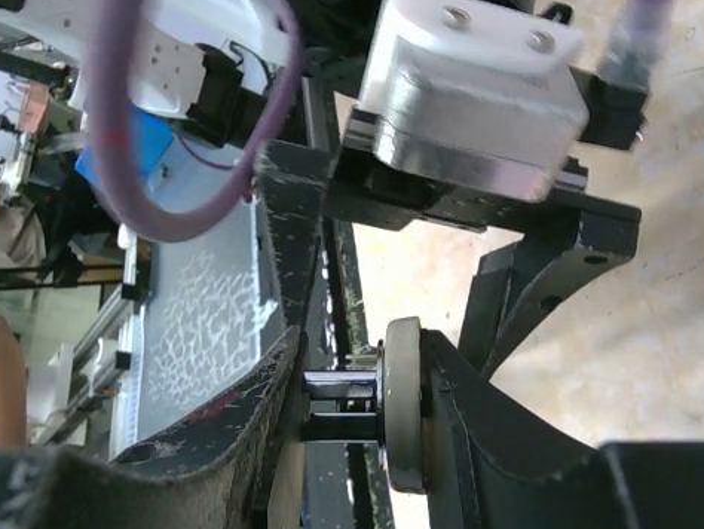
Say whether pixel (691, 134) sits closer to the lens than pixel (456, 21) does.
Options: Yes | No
No
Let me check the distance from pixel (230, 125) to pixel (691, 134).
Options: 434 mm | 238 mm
434 mm
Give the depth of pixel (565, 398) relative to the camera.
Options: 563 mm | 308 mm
308 mm
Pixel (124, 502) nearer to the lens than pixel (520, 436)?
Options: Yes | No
Yes
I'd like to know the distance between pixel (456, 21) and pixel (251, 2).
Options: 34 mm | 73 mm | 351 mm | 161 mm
161 mm
